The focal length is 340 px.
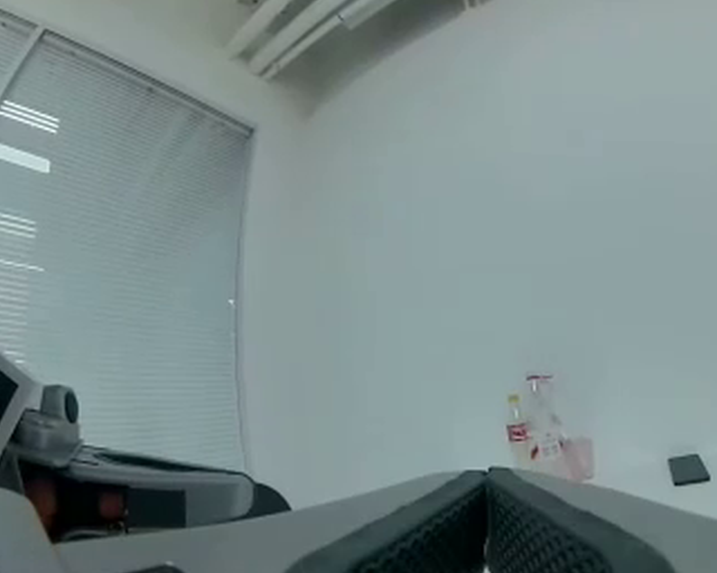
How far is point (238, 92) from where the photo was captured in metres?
1.84

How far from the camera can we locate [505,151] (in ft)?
3.35

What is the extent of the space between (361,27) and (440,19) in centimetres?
66.3

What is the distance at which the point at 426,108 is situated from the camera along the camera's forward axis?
133.3 cm

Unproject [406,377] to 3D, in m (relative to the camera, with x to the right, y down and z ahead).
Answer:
(0.153, 0.309, 1.137)

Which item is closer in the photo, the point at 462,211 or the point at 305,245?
the point at 462,211

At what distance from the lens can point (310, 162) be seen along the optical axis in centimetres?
186.9

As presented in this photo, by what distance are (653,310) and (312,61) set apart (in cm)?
250.2

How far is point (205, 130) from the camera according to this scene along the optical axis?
1692 millimetres

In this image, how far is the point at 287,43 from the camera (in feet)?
5.69

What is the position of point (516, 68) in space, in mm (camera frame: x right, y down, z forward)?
(523, -838, 1054)

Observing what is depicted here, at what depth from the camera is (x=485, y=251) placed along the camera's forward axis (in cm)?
100.7

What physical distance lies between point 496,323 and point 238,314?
3.680 ft

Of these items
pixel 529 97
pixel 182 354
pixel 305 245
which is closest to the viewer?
pixel 529 97

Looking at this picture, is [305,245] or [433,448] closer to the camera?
[433,448]

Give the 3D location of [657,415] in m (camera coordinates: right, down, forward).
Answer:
(0.705, 0.328, 0.572)

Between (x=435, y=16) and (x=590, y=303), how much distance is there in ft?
5.28

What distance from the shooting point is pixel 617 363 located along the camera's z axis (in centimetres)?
66.9

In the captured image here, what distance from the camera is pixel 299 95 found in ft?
6.92

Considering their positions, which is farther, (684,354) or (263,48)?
(263,48)

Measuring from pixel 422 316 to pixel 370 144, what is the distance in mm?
869

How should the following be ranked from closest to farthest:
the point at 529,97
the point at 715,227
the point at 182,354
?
the point at 715,227 → the point at 529,97 → the point at 182,354

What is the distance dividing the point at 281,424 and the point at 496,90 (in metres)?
1.57
